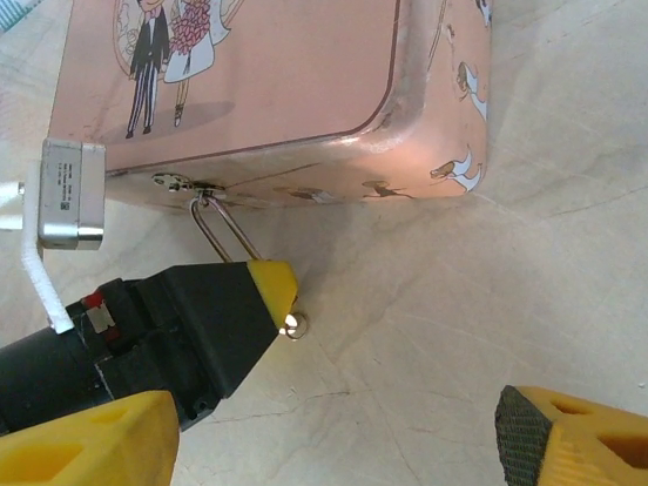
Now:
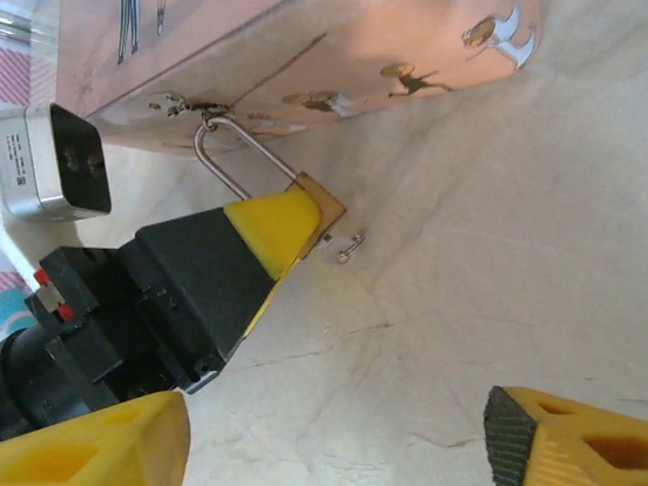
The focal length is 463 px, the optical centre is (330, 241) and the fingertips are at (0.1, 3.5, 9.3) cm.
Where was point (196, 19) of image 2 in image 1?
[217, 126]
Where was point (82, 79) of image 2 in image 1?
[81, 139]
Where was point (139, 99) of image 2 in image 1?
[147, 173]
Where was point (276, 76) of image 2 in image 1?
[276, 176]
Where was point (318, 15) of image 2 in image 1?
[328, 152]
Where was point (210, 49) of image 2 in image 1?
[229, 155]
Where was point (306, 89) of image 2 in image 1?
[297, 185]
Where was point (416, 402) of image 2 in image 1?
[370, 462]
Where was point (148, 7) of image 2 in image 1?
[165, 99]
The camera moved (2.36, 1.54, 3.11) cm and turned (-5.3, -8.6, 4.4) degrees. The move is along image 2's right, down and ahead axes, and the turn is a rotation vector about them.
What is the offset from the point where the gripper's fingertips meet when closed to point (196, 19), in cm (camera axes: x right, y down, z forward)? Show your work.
Match in image 1: (217, 126)
Lens distortion: small
With the camera's turn undone = (217, 126) rotated by (5.3, 8.6, -4.4) degrees = (276, 90)
Shift in x = 276 - 196 = 80 px
Pixels from centre = 276 - 330 = -54 px
Depth = (focal length · move right - pixels from centre · move ahead) / shift = (463 · 2.36 - (-54) · 3.11) / 80 = (1092.68 - (-167.94)) / 80 = 1260.62 / 80 = 15.8 cm
Right of the camera = (x - centre x) · depth / focal length = (196 - 330) · 15.8 / 463 = -4.6 cm
Down from the camera = (y - centre y) · depth / focal length = (19 - 241) · 15.8 / 463 = -7.6 cm
From the fingertips = (right, down, depth) - fingertips = (-4.6, -7.6, 15.8) - (0.1, 3.5, 9.3) = (-4.7, -11.1, 6.5) cm
If I closed now, would that point be between the fingertips? no
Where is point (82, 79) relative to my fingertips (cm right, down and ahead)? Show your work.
Match in image 1: (81, 139)
Lens distortion: small
With the camera's turn undone = (81, 139) rotated by (5.3, 8.6, -4.4) degrees = (152, 118)
Shift in x = 152 - 82 = 70 px
Pixels from centre = 152 - 330 = -178 px
Depth = (focal length · move right - pixels from centre · move ahead) / shift = (463 · 2.36 - (-178) · 3.11) / 70 = (1092.68 - (-553.58)) / 70 = 1646.26 / 70 = 23.5 cm
Right of the camera ≈ -12.8 cm
Down from the camera ≈ -8.3 cm
From the fingertips = (right, down, depth) - fingertips = (-12.8, -8.3, 23.5) - (0.1, 3.5, 9.3) = (-12.9, -11.8, 14.2) cm
If I closed now, would that point be between the fingertips? no
